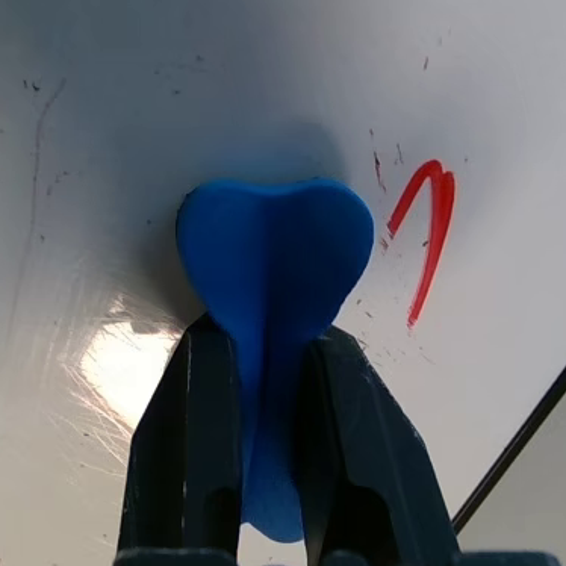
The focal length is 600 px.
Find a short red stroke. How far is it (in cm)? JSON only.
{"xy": [439, 229], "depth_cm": 12.6}
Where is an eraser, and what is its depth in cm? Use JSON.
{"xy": [274, 271], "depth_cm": 10.7}
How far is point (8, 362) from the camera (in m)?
0.127
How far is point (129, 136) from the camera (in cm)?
10.9
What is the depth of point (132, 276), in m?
0.122
